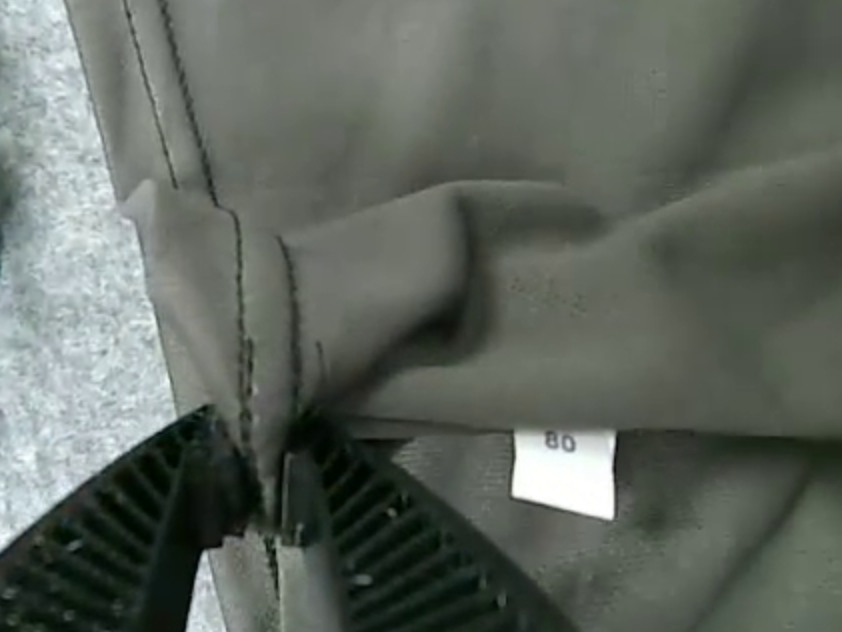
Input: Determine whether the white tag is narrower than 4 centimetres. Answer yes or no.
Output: yes
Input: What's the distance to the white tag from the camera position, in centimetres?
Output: 16 centimetres
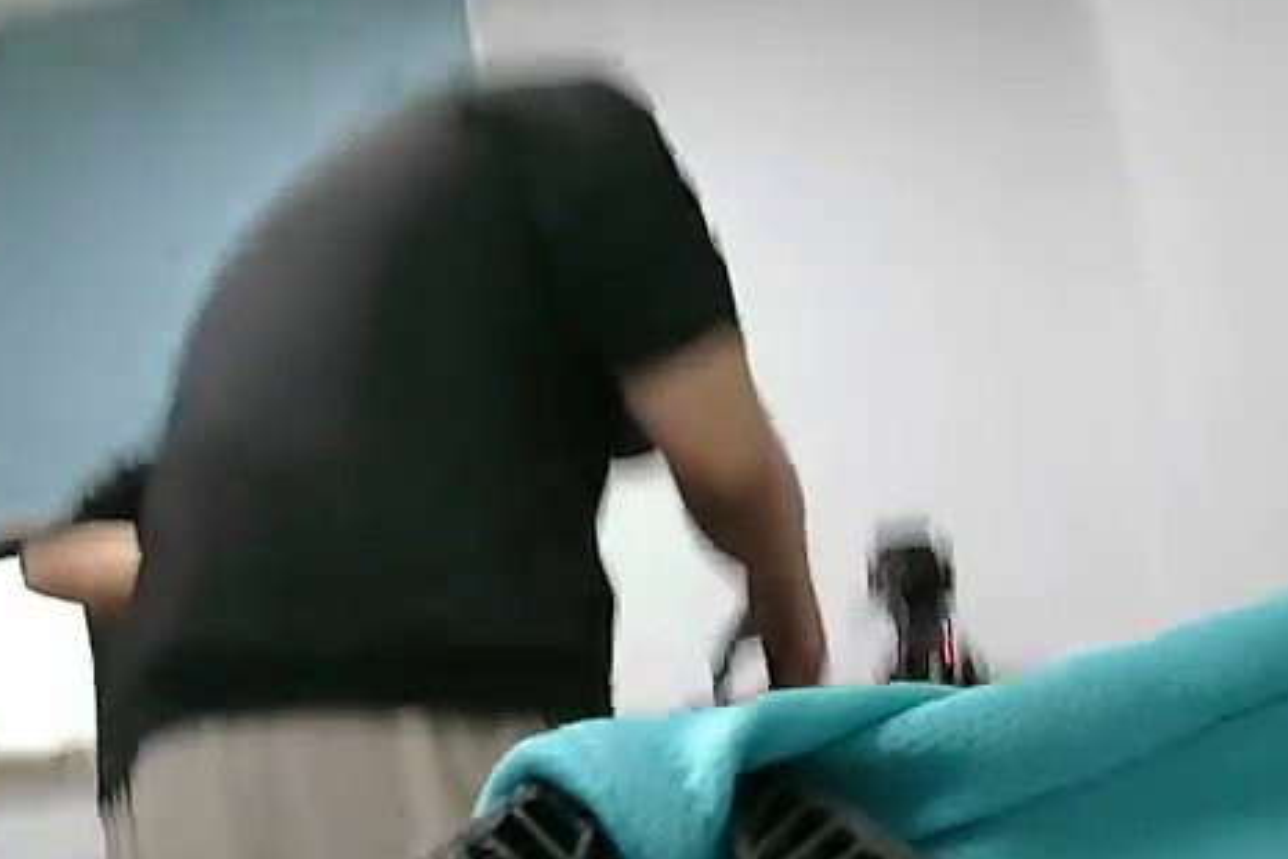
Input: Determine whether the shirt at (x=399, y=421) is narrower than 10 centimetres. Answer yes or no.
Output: no
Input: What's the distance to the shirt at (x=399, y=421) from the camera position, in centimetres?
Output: 72 centimetres
